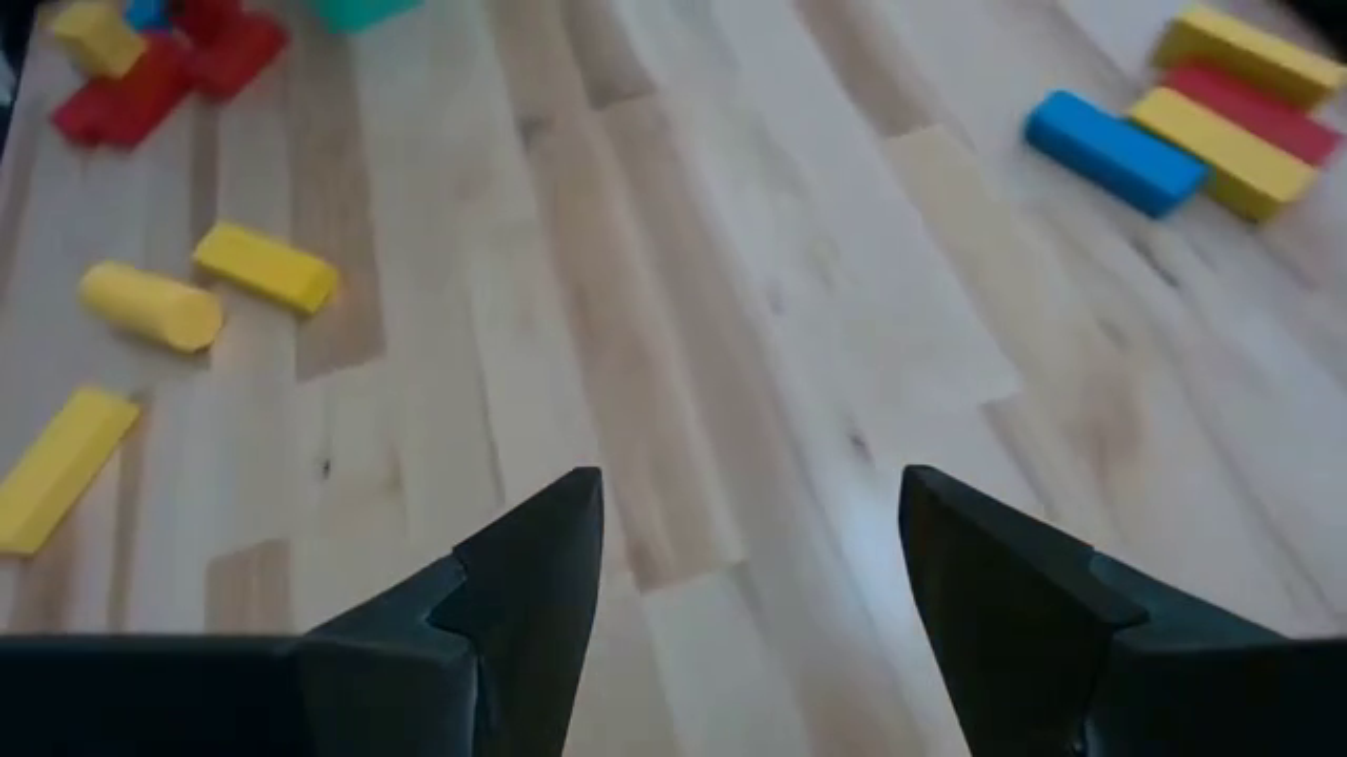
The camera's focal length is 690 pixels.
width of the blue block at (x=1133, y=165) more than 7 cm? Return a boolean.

False

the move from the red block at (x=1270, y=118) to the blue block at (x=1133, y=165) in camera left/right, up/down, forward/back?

Left by 6.4 cm, down by 2.2 cm, back by 0.3 cm.

